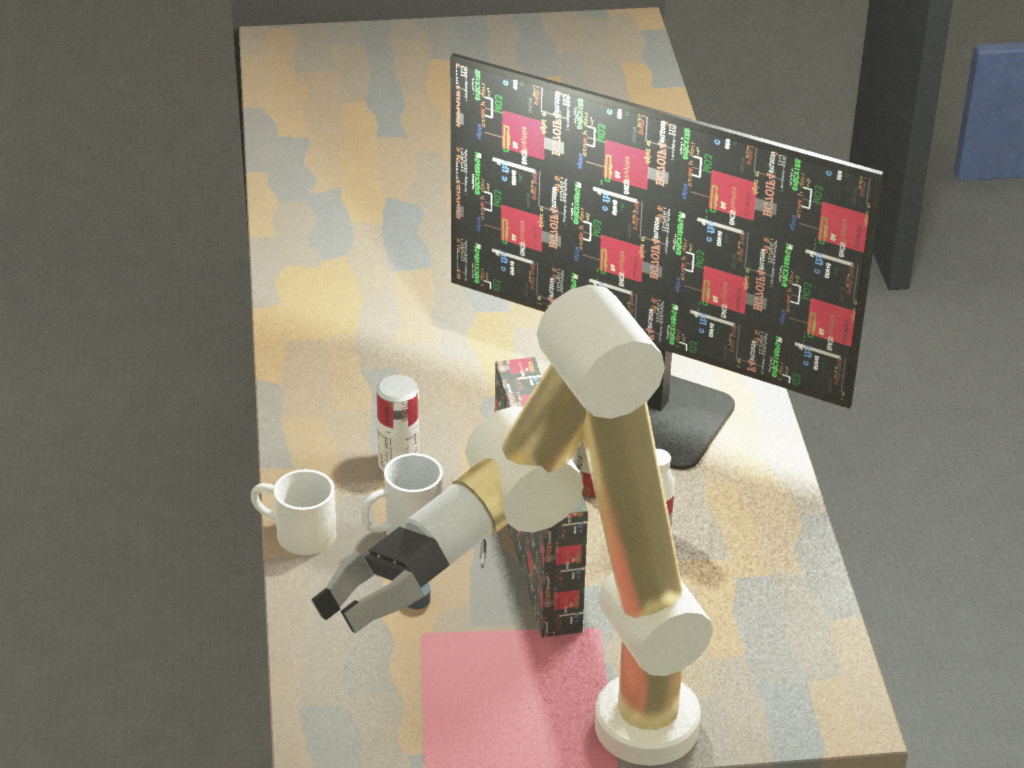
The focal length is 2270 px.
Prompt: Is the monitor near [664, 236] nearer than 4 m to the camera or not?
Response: yes

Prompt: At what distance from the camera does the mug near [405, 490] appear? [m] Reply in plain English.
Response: The depth of the mug near [405, 490] is 2.77 m.

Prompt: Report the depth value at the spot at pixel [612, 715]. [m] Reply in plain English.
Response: Measured from the camera, the spot at pixel [612, 715] is 2.56 m away.

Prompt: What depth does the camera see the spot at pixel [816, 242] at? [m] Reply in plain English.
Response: The spot at pixel [816, 242] has a depth from the camera of 2.74 m.

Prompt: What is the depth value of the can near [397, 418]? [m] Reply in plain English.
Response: The range from the camera to the can near [397, 418] is 2.86 m.

